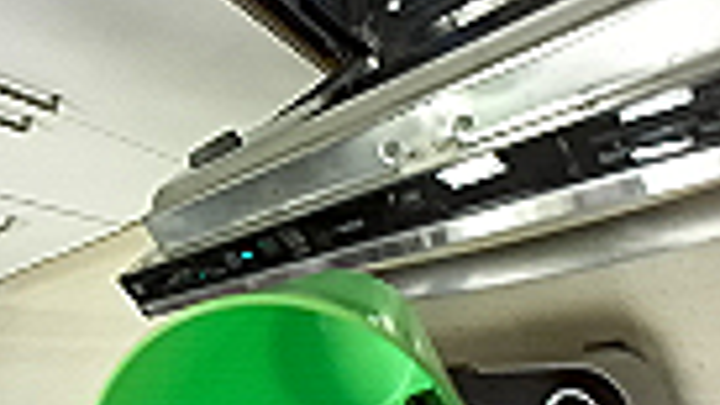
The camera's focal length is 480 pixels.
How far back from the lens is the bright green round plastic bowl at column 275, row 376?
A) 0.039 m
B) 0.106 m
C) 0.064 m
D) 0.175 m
D
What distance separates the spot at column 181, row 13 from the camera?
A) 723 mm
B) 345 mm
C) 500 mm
A
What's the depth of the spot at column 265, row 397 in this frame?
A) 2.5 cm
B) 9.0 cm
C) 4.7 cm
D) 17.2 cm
D
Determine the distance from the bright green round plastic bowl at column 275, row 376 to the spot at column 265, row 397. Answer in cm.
0.8 cm
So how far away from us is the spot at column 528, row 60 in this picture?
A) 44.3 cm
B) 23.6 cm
B
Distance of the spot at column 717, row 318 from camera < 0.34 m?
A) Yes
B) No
B
